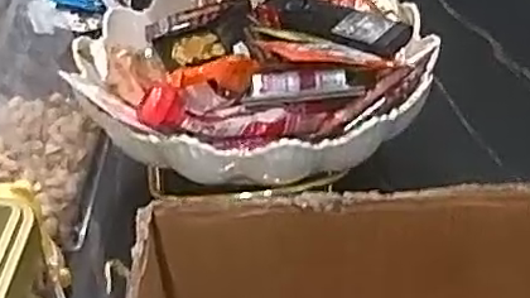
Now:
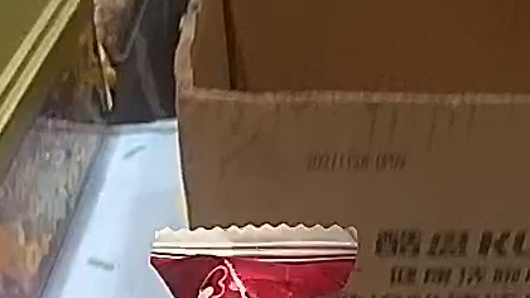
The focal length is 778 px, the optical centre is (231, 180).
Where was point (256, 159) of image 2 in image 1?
out of view
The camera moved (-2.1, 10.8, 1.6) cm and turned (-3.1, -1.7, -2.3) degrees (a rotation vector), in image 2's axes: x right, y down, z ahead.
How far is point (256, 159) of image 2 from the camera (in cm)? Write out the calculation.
In image 1: out of view, so can't triangulate
Depth by eye: about 25.2 cm
